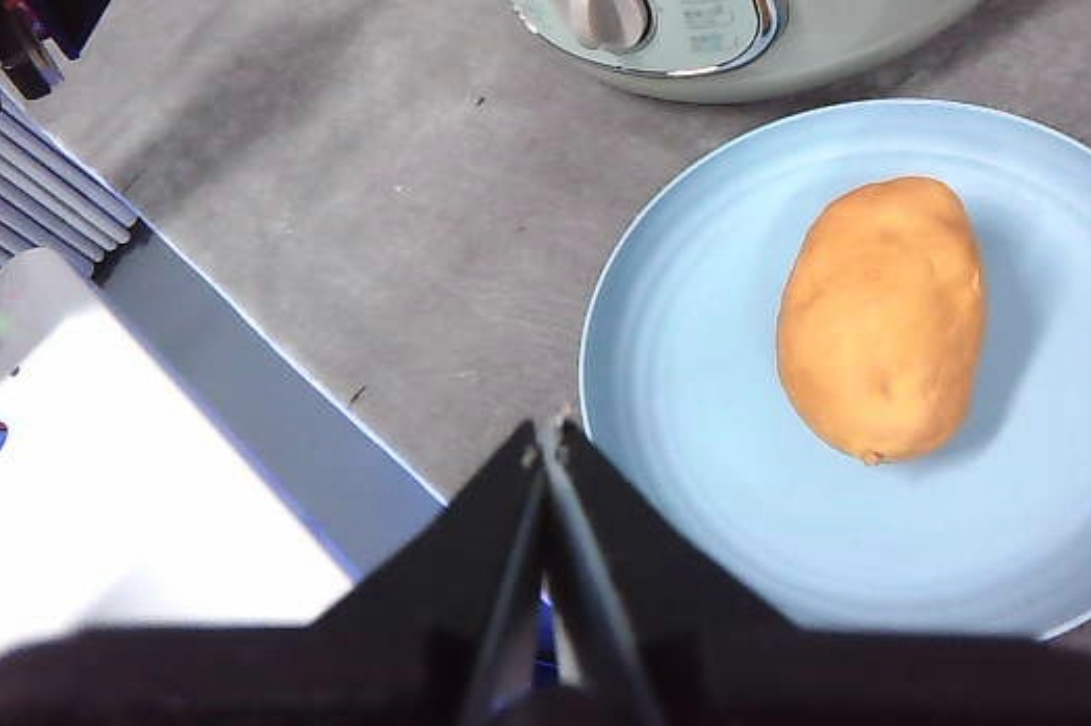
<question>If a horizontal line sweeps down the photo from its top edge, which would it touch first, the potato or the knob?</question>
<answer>the knob</answer>
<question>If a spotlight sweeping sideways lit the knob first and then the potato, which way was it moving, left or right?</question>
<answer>right</answer>
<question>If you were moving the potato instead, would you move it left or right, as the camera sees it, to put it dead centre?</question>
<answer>left</answer>
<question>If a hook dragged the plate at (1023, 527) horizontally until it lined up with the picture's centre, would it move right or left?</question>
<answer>left</answer>
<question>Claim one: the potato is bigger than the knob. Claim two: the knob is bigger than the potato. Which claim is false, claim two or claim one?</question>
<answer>claim two</answer>
